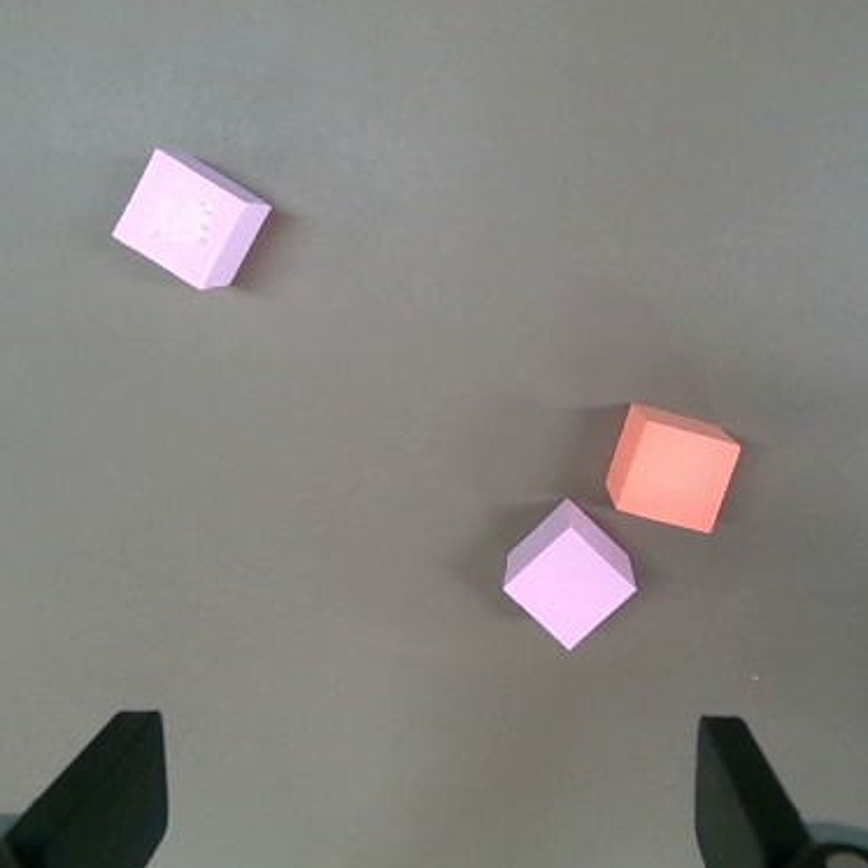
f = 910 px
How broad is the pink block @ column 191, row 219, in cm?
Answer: About 7.2 cm across.
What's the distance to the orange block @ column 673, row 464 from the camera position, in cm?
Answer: It's 55.6 cm away.
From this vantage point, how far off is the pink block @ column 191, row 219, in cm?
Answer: The pink block @ column 191, row 219 sits about 53.5 cm away.
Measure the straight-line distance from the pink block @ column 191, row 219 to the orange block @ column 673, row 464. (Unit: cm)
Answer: ~32.6 cm
